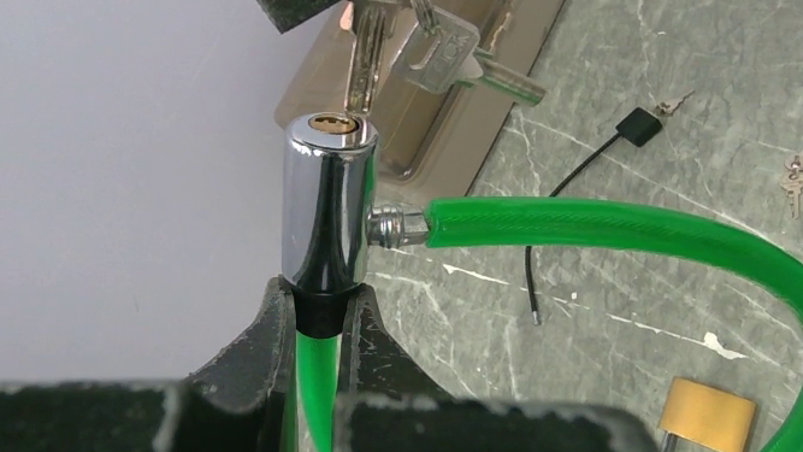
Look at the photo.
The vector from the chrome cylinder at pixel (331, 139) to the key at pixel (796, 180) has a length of 51.1 cm.
